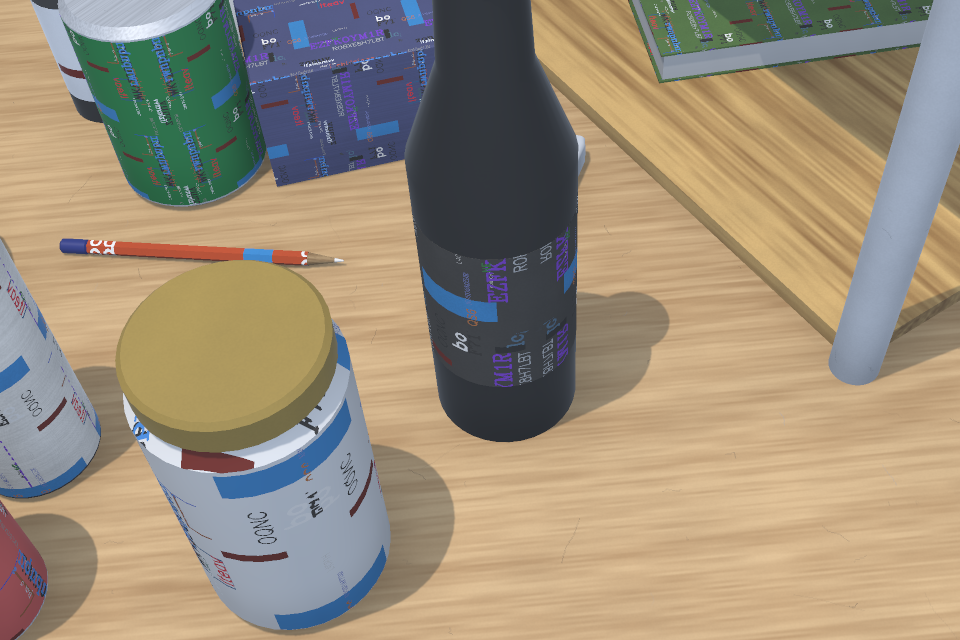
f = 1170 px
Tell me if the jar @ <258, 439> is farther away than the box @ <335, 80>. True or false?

False.

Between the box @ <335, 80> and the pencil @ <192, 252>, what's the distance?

10.7 centimetres.

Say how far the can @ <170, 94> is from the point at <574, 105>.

21.1 centimetres.

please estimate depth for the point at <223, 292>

37.0 centimetres.

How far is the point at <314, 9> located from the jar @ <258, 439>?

29.7 centimetres.

